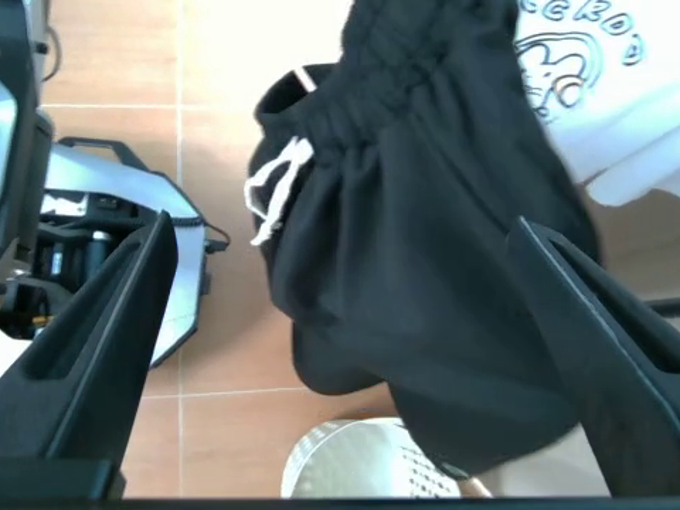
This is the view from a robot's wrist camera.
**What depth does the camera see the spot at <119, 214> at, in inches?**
41.1 inches.

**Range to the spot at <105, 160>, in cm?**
103.5 centimetres.

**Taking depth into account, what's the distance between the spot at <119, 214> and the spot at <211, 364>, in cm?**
48.5 centimetres.

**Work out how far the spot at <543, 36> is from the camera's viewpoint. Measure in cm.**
66.9 centimetres.

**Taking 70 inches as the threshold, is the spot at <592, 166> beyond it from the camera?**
No.

